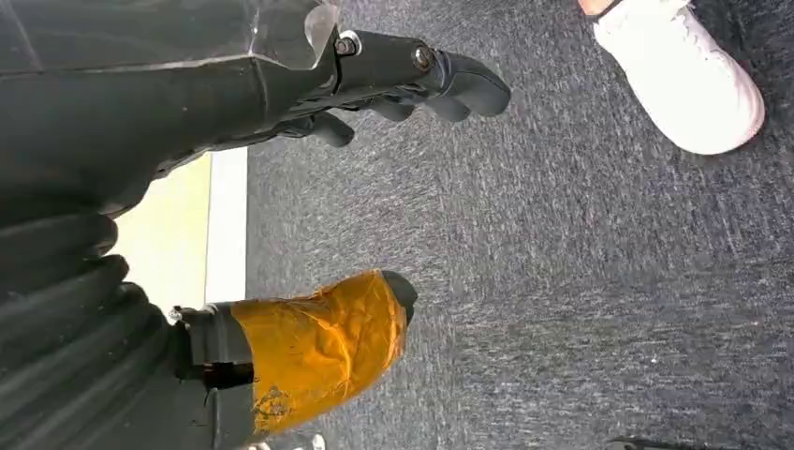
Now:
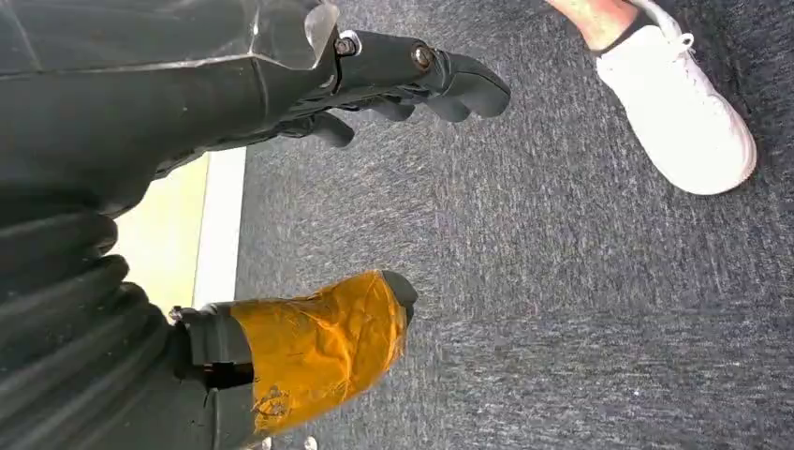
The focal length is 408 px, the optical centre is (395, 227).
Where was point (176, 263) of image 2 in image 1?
[186, 267]
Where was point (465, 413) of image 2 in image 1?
[482, 394]
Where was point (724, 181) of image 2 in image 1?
[731, 139]
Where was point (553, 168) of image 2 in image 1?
[556, 141]
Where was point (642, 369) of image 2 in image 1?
[659, 336]
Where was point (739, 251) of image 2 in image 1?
[751, 209]
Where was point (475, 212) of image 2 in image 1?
[479, 192]
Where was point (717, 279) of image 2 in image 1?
[730, 240]
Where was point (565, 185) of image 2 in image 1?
[568, 157]
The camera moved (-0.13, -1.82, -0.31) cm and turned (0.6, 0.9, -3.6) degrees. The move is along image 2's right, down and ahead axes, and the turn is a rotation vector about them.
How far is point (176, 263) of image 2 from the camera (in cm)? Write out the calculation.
Match in image 1: (186, 267)
Lens distortion: small
With the camera's turn undone = (186, 267) rotated by (-0.6, -0.9, 3.6) degrees = (175, 258)
Shift in y = 258 - 263 = -5 px, too small to triangulate
Depth by eye: about 132.6 cm
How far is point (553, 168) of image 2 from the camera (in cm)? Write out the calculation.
Match in image 1: (556, 141)
Lens distortion: small
With the camera's turn undone = (556, 141) rotated by (-0.6, -0.9, 3.6) degrees = (553, 156)
Shift in y = 156 - 168 = -12 px
Pixels from centre = 156 - 227 = -71 px
Depth = (focal length * move down - pixels from centre * move ahead) / shift = (408 * (-1.82) - (-71) * (-0.31)) / (-12) = (-742.56 - 22.01) / (-12) = -764.57 / (-12) = 63.7 cm
